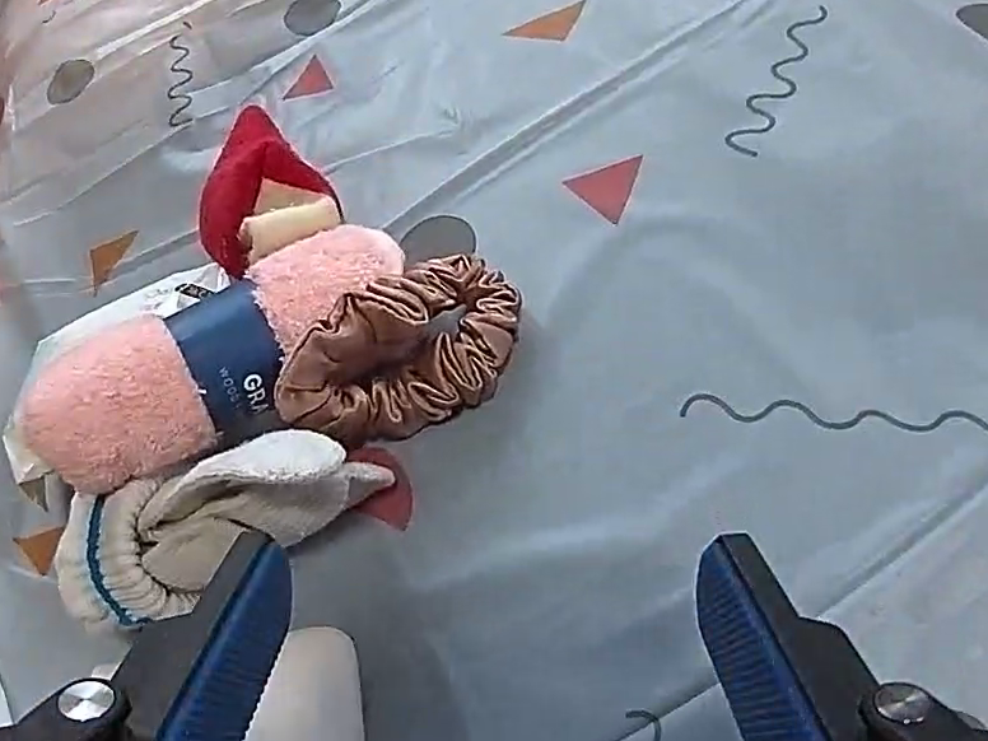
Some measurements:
Edge to edge, how wide is the brown satin scrunchie? In centimetres, please. Leave out the unit.
4.6

Can the camera see the rolled grey-white sock right now?
yes

Give the pixel coordinates of the patterned light-blue tablecloth.
<829, 159>

